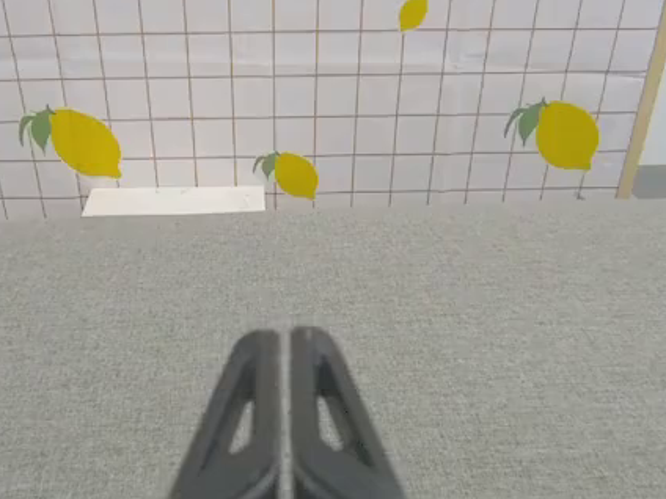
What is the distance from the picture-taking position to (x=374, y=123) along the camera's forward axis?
2.950 ft

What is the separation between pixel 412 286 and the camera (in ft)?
1.183

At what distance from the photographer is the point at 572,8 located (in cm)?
85.9

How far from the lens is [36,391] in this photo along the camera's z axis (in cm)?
29.1

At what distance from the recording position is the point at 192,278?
366 mm

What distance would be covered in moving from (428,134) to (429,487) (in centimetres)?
69.5

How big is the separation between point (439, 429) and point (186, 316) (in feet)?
0.401

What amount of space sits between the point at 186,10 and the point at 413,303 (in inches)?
22.54

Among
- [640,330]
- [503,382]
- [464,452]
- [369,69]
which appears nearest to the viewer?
[464,452]

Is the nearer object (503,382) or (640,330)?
(503,382)

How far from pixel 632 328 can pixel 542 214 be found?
0.358 feet

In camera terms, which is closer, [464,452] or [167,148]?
[464,452]

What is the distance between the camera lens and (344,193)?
36.99 inches

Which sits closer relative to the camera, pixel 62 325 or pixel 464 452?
pixel 464 452

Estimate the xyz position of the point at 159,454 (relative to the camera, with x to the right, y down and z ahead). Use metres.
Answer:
(-0.061, 0.071, 0.263)

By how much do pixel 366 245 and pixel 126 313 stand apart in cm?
12.7

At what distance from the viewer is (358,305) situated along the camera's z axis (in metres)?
0.345

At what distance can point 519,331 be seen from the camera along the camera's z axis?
330mm

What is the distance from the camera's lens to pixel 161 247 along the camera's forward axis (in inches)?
15.45

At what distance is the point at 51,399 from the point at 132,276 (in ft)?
0.297

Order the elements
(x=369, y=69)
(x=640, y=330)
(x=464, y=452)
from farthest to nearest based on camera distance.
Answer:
(x=369, y=69), (x=640, y=330), (x=464, y=452)

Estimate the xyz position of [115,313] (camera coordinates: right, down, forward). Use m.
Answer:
(-0.098, 0.028, 0.338)

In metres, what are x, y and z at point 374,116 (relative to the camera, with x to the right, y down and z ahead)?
(0.042, -0.150, 0.895)
